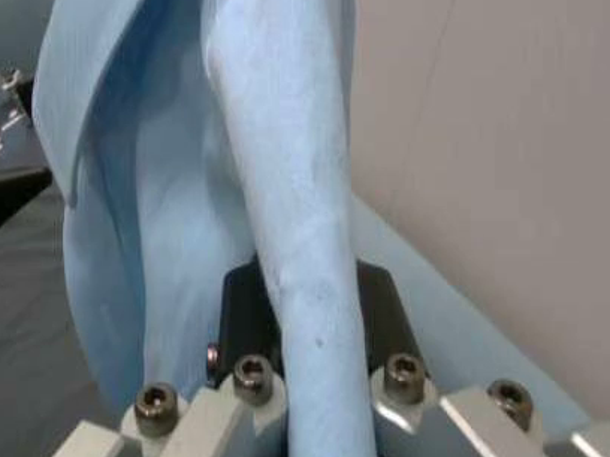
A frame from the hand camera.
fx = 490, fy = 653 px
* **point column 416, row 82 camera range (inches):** 30.2
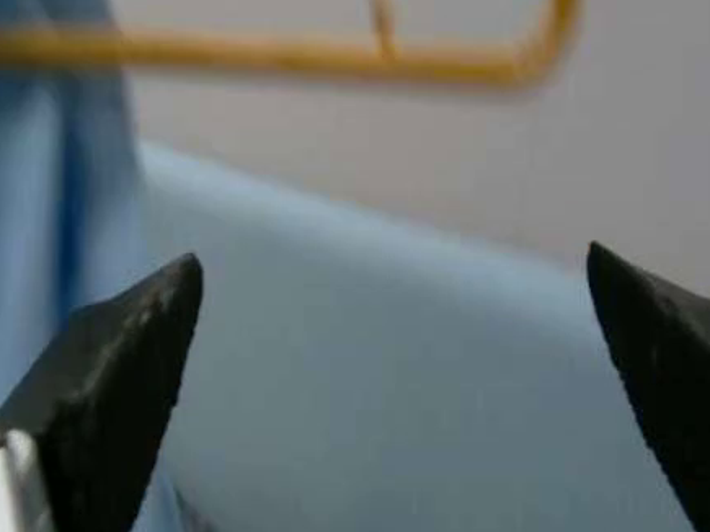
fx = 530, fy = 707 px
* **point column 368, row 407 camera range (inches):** 24.6
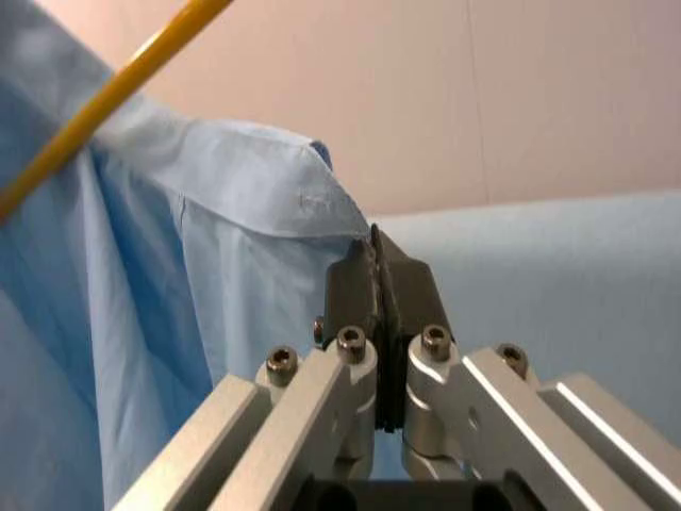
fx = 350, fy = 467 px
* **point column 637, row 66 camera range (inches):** 15.9
